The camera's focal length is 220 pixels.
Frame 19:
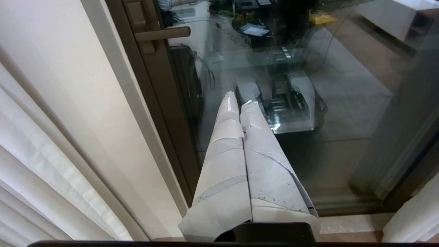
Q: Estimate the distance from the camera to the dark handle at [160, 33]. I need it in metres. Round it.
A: 0.46
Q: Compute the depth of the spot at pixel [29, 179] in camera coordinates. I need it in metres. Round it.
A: 0.49
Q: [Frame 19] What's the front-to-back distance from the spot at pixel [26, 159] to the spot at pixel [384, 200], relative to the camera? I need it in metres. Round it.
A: 0.66
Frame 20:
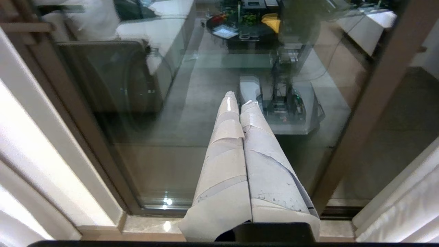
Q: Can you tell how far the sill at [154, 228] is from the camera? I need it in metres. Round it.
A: 1.16
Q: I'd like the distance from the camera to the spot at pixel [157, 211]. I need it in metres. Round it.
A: 1.19
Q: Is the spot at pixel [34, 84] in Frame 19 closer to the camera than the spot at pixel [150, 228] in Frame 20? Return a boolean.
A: true
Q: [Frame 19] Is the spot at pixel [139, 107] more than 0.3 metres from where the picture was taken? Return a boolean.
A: true
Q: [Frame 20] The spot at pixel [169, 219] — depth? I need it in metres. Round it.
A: 1.20
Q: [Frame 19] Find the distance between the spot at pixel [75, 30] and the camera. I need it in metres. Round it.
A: 0.38
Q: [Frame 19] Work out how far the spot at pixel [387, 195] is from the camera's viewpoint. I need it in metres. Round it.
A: 1.09
